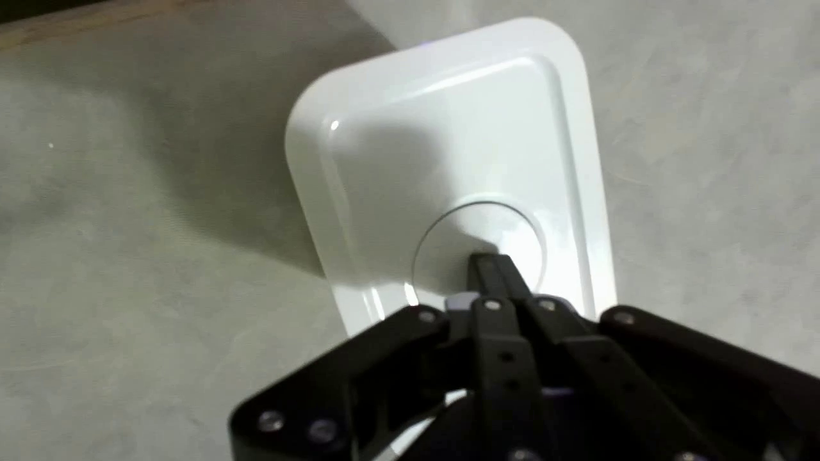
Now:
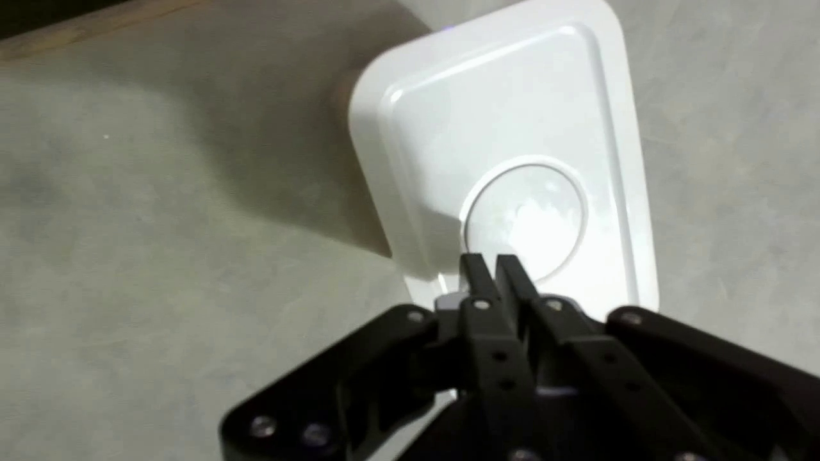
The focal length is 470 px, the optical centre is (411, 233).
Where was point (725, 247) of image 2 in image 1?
[698, 292]
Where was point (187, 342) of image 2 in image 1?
[126, 370]
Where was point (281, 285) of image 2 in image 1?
[233, 312]
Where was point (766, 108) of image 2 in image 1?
[740, 154]
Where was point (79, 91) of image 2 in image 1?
[23, 95]
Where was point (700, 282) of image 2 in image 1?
hidden
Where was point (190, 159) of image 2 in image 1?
[141, 173]
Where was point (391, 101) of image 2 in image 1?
[338, 123]
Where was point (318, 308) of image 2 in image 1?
[273, 338]
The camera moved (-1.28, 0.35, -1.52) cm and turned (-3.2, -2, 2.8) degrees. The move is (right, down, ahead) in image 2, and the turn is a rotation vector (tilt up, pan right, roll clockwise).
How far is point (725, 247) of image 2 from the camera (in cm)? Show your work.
Match in image 1: (698, 292)
Lens distortion: small
Corrected for the turn = (698, 292) rotated by (3.2, 2, -2.8) degrees = (722, 252)
Disparity in y = 252 - 247 = 5 px, too small to triangulate
Depth ≈ 43.1 cm
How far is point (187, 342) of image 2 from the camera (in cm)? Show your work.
Match in image 1: (126, 370)
Lens distortion: small
Corrected for the turn = (126, 370) rotated by (3.2, 2, -2.8) degrees = (158, 352)
Disparity in x = 158 - 187 = -29 px
Pixels from centre = 158 - 411 = -253 px
Depth = (focal length × move right - pixels from centre × move ahead) / disparity = (470 × (-1.28) - (-253) × (-1.52)) / (-29) = (-601.6 - 384.56) / (-29) = -986.16 / (-29) = 34.0 cm
